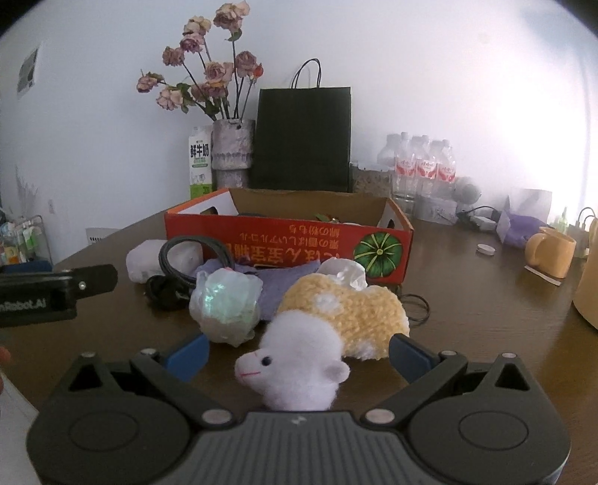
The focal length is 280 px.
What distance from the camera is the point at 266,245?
343 millimetres

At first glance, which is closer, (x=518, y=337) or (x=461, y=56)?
(x=518, y=337)

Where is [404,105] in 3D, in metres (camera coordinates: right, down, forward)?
(0.300, -0.474, 0.660)

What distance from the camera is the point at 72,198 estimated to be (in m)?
1.05

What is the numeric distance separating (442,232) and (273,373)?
1.850ft

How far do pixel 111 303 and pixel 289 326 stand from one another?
241mm

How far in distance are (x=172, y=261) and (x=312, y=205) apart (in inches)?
12.41

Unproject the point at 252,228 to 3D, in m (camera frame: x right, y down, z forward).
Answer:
(-0.058, -0.050, 0.334)

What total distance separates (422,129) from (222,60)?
0.67 meters

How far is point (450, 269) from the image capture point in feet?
1.29

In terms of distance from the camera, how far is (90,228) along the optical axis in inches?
43.22

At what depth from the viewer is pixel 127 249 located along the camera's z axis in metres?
0.43

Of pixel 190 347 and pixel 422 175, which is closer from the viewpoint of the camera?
pixel 190 347

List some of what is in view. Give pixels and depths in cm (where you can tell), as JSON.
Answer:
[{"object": "plush sheep", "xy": [336, 317], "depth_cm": 18.8}, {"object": "yellow mug", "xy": [549, 252]}, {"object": "small white cap", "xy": [486, 249], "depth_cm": 46.3}, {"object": "purple cloth", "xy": [277, 278], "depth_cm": 31.2}, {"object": "crumpled clear plastic bag", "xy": [226, 302]}]

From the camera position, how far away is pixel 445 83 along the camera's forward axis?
0.60 m

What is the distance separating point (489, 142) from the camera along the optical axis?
63.3cm

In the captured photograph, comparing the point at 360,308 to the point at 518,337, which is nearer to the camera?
the point at 360,308

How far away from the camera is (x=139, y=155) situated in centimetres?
89.0
